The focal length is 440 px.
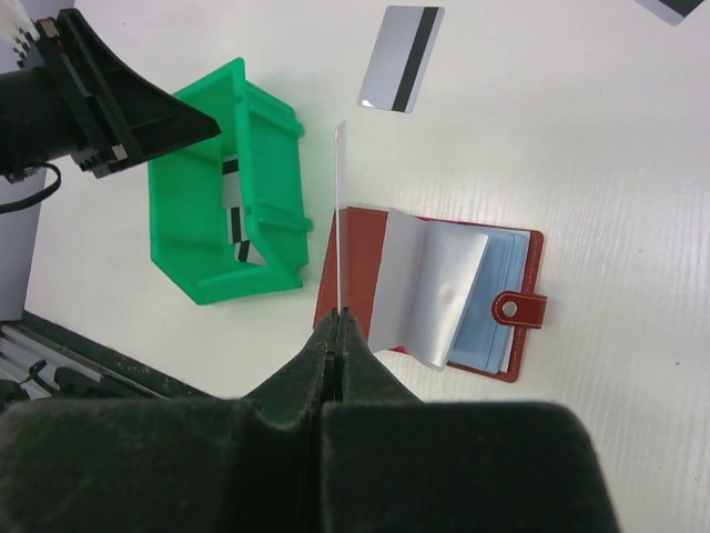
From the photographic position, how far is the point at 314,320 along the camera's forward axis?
1.158ft

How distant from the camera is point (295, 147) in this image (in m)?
0.394

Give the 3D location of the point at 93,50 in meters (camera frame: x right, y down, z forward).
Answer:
(-0.174, -0.144, 0.284)

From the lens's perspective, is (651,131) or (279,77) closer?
(651,131)

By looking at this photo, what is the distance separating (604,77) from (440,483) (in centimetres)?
32.4

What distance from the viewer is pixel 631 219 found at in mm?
266

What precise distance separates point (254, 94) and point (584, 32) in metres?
0.240

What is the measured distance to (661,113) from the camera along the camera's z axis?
10.34 inches

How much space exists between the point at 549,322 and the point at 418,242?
103 millimetres

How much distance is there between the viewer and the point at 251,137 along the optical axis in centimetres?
33.3

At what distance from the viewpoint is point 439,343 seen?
28.5 cm

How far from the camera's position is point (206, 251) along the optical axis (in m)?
0.413

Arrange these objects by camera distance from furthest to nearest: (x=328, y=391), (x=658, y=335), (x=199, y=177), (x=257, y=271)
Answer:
(x=199, y=177)
(x=257, y=271)
(x=658, y=335)
(x=328, y=391)

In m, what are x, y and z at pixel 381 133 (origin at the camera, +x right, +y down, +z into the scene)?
(0.019, -0.111, 0.359)

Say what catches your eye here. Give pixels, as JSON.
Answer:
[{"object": "credit card", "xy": [338, 211]}]

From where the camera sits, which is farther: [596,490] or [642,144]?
[642,144]

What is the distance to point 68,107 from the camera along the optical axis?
275 millimetres

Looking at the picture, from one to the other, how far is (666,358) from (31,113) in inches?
16.17
